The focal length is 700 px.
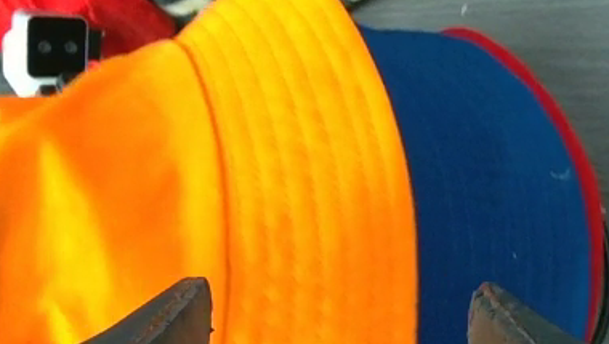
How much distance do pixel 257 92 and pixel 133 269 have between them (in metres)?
0.064

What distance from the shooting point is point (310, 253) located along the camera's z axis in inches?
7.61

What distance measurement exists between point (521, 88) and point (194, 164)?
0.145 meters

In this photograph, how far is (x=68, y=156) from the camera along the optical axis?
197mm

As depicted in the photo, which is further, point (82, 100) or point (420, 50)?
point (420, 50)

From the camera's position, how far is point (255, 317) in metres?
0.192

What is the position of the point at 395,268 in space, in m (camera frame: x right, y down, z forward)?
(0.026, 0.027, 0.191)

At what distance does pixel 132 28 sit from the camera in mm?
513

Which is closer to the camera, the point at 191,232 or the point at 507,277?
the point at 191,232

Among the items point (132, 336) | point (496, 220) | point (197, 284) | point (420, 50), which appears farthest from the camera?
point (420, 50)

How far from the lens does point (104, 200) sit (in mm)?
194

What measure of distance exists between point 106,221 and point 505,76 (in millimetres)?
172

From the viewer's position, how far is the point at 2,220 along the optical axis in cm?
19.0

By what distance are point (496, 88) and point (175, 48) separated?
4.92 inches

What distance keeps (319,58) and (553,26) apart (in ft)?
0.742

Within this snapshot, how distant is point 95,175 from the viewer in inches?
7.73

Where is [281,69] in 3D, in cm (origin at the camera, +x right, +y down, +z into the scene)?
(-0.7, -3.1, 21.5)

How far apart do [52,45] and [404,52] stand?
27.9 cm

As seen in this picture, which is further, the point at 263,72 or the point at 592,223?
the point at 592,223

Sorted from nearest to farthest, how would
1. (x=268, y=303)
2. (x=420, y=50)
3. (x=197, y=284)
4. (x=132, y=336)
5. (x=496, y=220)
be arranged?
(x=132, y=336), (x=197, y=284), (x=268, y=303), (x=496, y=220), (x=420, y=50)

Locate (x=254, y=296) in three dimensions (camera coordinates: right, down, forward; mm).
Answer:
(-14, 35, 192)

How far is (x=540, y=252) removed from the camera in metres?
0.240

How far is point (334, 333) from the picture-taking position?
19.1cm
